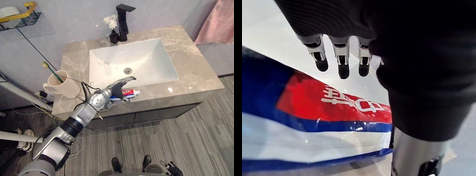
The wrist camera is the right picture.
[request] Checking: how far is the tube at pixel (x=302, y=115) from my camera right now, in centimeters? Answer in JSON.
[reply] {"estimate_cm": 8.8}
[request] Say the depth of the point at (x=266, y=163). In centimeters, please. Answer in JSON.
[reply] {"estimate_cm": 7.7}
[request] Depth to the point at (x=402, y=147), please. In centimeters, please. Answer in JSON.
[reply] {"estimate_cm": 6.1}
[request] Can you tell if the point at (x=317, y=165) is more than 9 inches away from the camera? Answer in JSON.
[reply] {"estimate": false}
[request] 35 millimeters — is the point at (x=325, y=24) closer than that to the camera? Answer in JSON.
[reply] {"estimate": false}
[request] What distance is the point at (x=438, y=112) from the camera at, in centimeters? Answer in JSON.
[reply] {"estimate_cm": 5.2}
